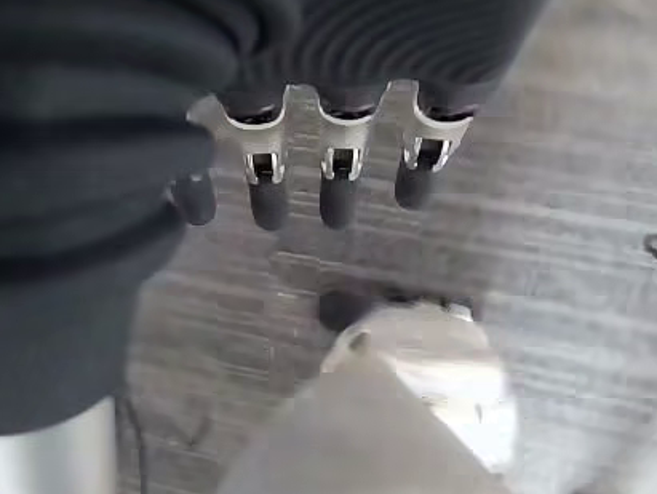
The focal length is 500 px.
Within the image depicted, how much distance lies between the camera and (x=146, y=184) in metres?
0.060

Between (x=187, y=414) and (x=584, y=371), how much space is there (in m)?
0.505

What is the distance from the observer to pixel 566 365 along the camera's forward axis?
0.626 meters

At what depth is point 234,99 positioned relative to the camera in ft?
0.416

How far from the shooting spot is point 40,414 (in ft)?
0.193

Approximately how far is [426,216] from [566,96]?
0.195 m

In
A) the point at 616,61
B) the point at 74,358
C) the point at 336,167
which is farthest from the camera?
the point at 616,61

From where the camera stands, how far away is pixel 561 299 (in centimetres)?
62.6

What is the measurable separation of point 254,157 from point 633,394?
62.8 cm

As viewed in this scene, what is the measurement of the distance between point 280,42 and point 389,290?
567mm

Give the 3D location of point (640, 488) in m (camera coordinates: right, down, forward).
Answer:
(0.381, 0.297, 0.619)

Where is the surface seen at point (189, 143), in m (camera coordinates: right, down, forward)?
(-0.018, -0.013, 0.066)

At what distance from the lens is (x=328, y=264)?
0.634 meters

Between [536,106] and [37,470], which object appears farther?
[536,106]

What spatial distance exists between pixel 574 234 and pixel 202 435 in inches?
20.97

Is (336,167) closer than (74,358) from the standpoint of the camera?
No

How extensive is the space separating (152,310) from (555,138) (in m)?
0.528

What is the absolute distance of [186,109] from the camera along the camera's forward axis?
6.7cm

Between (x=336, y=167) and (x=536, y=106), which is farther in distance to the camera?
(x=536, y=106)

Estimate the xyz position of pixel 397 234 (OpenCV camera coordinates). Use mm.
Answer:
(83, -14, 630)

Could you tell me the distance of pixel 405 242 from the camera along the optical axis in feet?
2.068

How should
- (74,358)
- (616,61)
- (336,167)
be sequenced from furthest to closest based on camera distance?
(616,61) > (336,167) > (74,358)

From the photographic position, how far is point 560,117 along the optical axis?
23.59 inches
